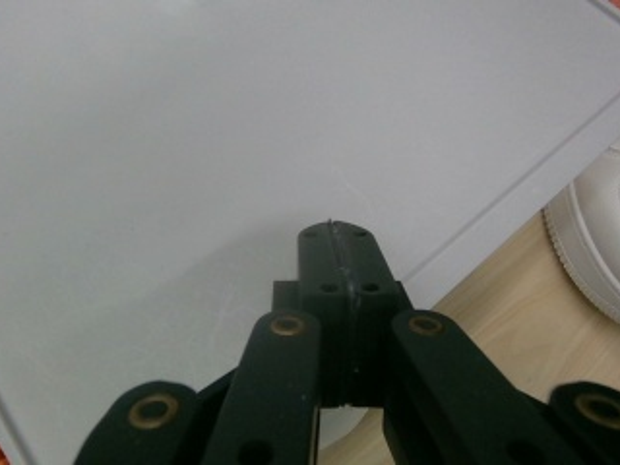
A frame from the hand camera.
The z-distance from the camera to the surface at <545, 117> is 144 millimetres.
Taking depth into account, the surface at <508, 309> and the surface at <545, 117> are 185 millimetres apart.
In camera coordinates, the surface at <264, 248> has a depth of 123 millimetres.
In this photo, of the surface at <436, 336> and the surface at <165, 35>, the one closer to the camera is the surface at <436, 336>.
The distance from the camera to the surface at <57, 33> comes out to 143 millimetres.
